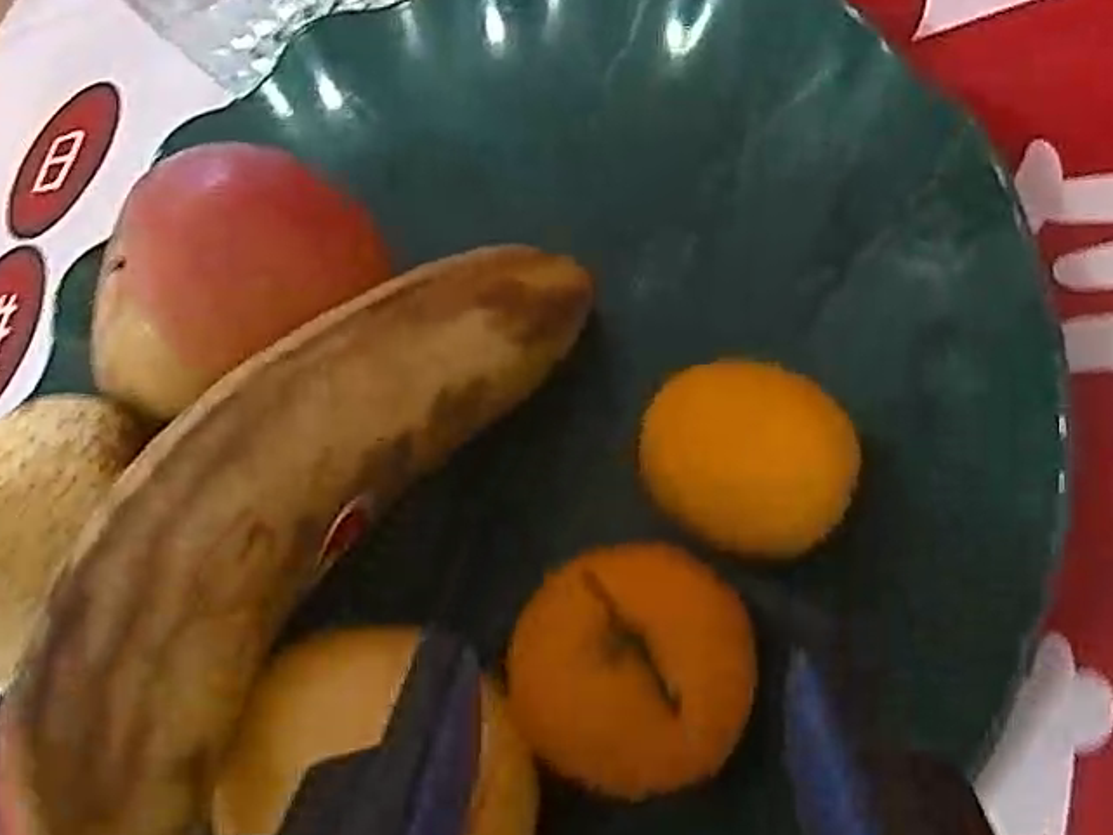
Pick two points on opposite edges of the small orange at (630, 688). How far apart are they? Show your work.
Physical size ≈ 3.9 cm
Edges: (630, 545), (630, 797)
Apparent size = 797 − 545 = 252 px
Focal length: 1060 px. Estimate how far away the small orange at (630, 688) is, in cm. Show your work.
Distance = focal length × physical size ÷ apparent size = 1060 × 3.9 ÷ 252 = 16.4 cm
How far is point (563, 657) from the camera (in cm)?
15.4
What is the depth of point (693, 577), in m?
0.16
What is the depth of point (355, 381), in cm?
16.7
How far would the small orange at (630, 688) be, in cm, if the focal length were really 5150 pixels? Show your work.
Distance = focal length × physical size ÷ apparent size = 5150 × 3.9 ÷ 252 = 79.7 cm
